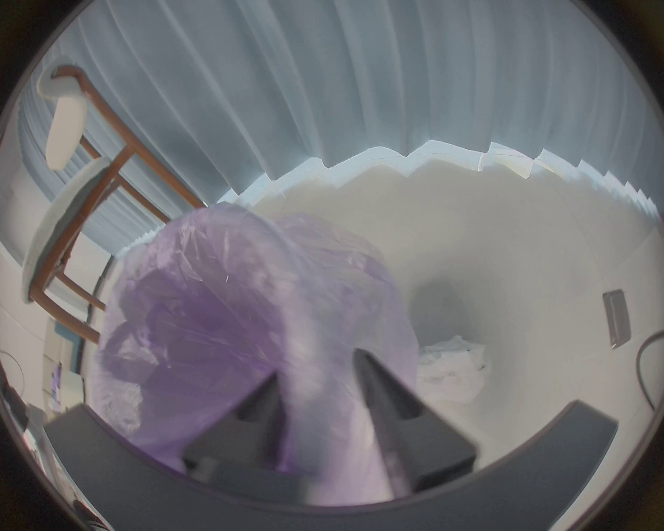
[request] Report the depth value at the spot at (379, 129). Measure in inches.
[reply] 16.6
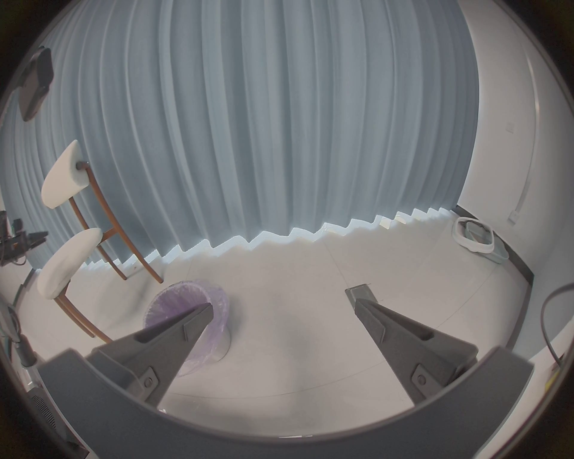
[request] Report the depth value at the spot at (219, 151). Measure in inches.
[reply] 25.3
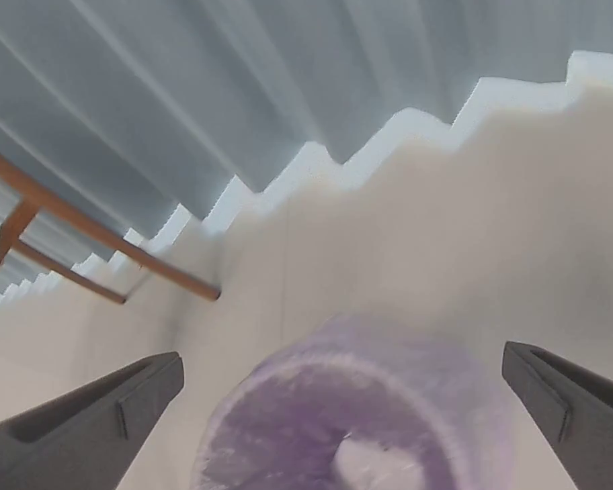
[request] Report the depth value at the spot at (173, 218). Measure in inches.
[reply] 36.0
